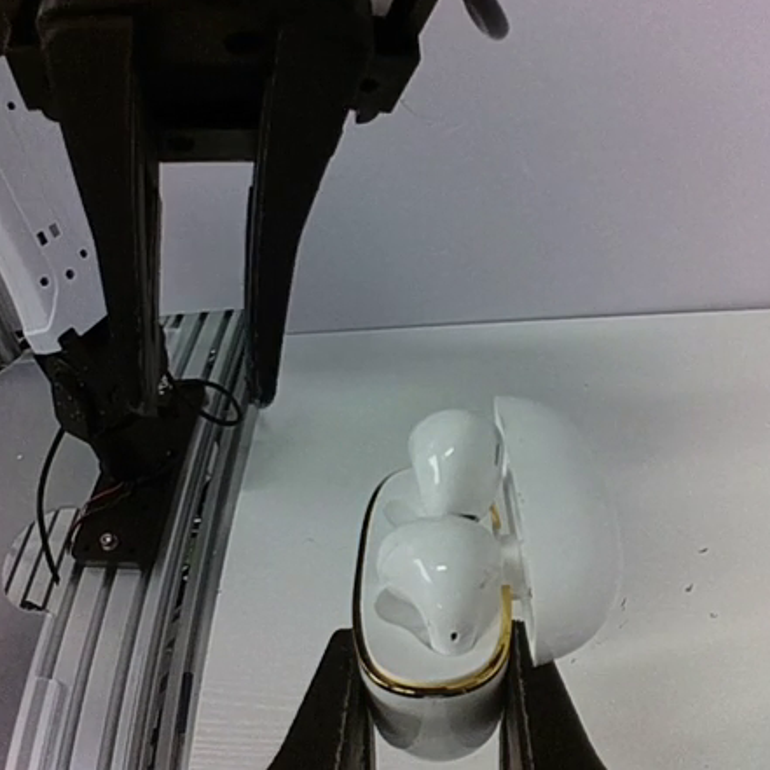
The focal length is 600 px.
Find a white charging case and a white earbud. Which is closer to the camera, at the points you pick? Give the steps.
White charging case: at (437, 701), depth ≈ 6.8 cm
White earbud: at (456, 447), depth ≈ 9.2 cm
Comparison: 6.8 < 9.2
Answer: white charging case
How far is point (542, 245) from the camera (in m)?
0.56
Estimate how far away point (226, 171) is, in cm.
51.0
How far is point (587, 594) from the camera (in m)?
0.07
